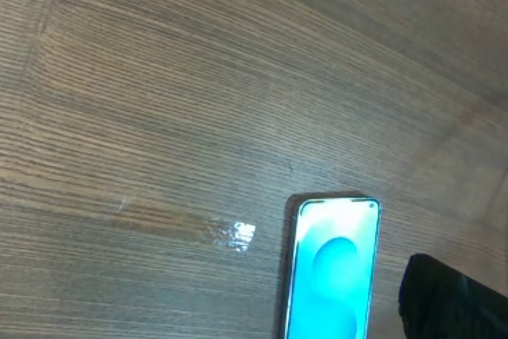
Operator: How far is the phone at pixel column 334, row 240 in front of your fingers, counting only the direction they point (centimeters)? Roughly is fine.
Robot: 16 centimeters
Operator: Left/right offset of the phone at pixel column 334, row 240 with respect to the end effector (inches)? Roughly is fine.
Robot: 4 inches to the right
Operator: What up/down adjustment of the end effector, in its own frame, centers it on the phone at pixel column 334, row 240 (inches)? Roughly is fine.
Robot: 5 inches down
